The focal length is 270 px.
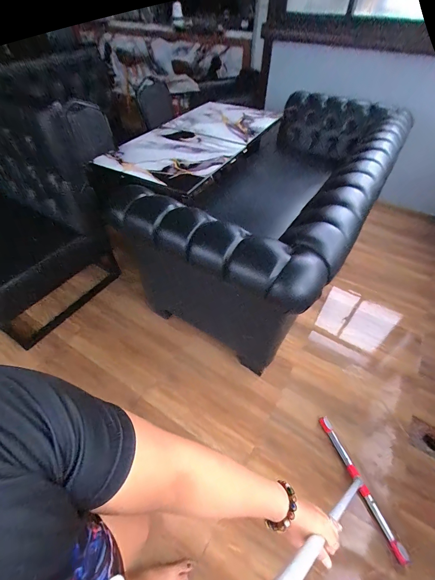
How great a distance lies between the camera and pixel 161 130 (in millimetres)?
1833

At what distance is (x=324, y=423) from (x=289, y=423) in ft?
0.54

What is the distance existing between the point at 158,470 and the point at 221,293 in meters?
1.19

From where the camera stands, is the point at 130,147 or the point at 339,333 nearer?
the point at 130,147

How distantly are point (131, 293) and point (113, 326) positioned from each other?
24.7 centimetres

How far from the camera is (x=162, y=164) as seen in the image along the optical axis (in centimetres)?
174.4

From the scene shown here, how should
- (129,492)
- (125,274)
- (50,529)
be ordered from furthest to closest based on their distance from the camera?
(125,274) → (129,492) → (50,529)

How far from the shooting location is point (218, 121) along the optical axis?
2128 millimetres

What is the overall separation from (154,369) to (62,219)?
935 mm

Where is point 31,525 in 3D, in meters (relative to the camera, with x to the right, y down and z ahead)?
(-0.118, 0.149, 0.171)

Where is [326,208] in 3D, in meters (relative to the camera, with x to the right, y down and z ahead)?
(0.439, -0.330, 1.086)

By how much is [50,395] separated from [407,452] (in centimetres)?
160.3

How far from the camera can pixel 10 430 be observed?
0.17 m

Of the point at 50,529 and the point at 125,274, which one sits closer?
the point at 50,529

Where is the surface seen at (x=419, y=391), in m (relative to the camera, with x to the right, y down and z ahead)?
(1.128, 0.568, 1.500)

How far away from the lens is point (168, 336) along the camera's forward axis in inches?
63.32

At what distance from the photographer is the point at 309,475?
1.17 meters

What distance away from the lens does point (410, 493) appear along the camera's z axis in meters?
1.17

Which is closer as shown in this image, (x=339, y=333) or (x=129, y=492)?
(x=129, y=492)

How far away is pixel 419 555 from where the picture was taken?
102.2cm

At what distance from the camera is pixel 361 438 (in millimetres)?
1320

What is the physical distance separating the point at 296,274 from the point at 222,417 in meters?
0.84

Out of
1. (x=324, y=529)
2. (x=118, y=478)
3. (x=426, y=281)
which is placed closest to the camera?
(x=118, y=478)
